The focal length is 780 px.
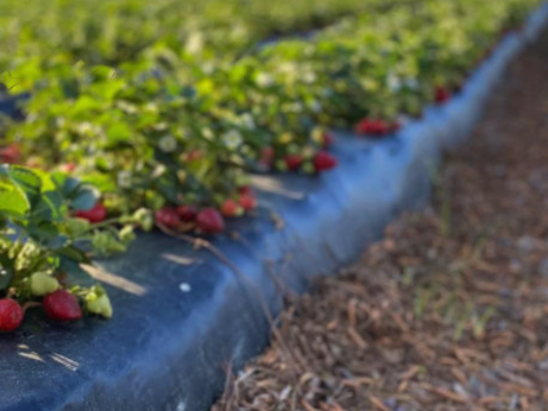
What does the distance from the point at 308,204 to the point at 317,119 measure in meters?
1.29

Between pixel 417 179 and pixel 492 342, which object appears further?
pixel 417 179

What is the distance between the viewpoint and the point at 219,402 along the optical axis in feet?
8.54

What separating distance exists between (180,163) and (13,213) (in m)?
1.08

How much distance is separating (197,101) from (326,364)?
3.85ft

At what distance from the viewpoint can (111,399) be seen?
2111 millimetres

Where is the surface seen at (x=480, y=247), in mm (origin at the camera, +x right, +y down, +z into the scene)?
(1199, 245, 4723)

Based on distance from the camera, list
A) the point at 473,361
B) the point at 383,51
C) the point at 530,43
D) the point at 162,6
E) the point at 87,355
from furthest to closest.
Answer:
1. the point at 530,43
2. the point at 162,6
3. the point at 383,51
4. the point at 473,361
5. the point at 87,355

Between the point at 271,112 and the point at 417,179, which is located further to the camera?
the point at 417,179

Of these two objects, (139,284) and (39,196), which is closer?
(39,196)

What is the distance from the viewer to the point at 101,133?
324 centimetres

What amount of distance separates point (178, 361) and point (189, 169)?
101 centimetres

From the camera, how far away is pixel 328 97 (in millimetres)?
4698

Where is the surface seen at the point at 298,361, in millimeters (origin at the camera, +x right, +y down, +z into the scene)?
(92, 595, 3020)

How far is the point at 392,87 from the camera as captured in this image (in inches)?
204

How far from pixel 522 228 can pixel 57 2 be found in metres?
8.05

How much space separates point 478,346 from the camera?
11.9ft

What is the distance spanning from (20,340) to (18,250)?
0.28m

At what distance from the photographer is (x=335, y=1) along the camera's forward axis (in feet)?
48.2

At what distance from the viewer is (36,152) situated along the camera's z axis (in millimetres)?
3826

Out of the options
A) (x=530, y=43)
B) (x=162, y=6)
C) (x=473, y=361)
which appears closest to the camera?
(x=473, y=361)

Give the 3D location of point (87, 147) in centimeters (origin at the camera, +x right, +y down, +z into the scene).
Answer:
(-80, -25, 331)

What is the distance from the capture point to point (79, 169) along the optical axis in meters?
3.17
